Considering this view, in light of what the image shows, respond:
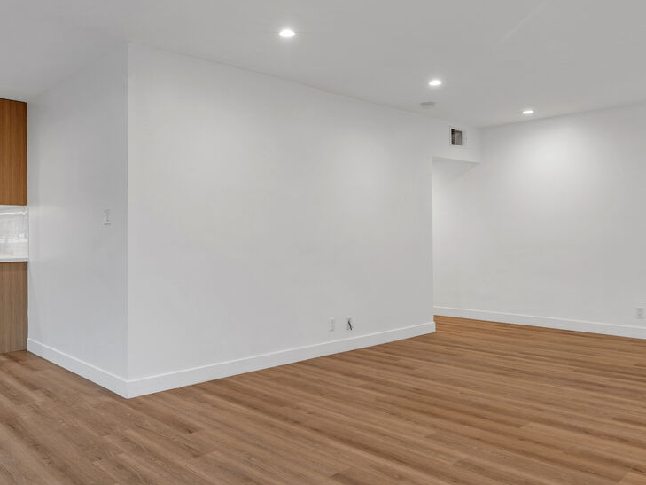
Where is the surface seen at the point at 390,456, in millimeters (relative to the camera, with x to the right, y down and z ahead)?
(344, 1105, 2870)

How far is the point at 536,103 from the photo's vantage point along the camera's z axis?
19.9 feet

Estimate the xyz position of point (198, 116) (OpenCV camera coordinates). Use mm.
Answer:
(-1002, -1007, 4187)

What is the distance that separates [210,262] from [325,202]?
1461 mm

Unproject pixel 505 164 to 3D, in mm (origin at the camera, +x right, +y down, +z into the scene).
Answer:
(2417, -1046, 7267)

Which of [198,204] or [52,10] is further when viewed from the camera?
[198,204]

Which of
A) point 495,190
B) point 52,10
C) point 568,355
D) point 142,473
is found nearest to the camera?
point 142,473

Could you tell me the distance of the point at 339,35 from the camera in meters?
3.80

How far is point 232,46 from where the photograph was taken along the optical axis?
3.93 meters

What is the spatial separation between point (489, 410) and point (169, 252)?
2497 mm

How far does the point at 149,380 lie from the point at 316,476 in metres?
1.75

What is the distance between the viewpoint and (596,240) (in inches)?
258

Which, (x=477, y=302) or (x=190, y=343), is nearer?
(x=190, y=343)

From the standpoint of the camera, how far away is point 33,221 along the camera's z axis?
5223 millimetres

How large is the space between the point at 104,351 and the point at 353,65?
306cm

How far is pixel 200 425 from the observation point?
129 inches

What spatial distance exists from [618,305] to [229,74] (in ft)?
16.8

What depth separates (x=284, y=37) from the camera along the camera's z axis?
12.5ft

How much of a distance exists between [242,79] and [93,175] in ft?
4.83

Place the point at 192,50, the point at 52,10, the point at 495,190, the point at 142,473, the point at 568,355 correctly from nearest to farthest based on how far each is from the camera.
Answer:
the point at 142,473 → the point at 52,10 → the point at 192,50 → the point at 568,355 → the point at 495,190

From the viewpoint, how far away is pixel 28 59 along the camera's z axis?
4.03 metres

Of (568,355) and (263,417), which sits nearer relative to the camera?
(263,417)

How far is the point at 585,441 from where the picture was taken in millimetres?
3125
